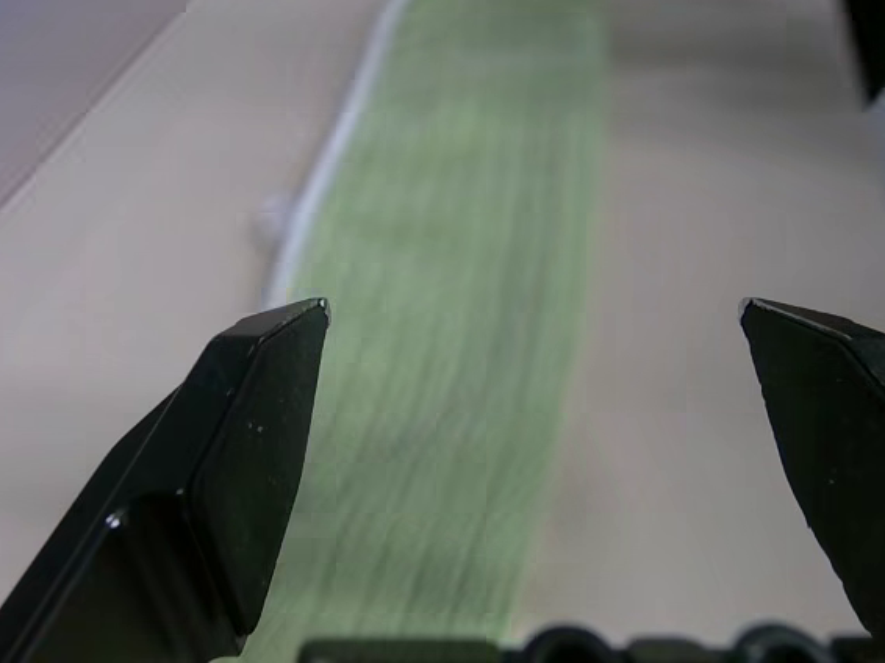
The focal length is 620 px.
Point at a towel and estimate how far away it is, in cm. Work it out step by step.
Location: (455, 224)
Opposite edges: (272, 289), (579, 327)
Apparent size = √((579 − 272)² + (327 − 289)²) = 309 px
Real size ≈ 11.1 cm
Depth = focal length × real size / apparent size = 620 × 11.1 / 309 = 22.3 cm
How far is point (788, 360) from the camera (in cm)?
9.1
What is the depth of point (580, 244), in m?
0.235
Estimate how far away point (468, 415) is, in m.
0.193
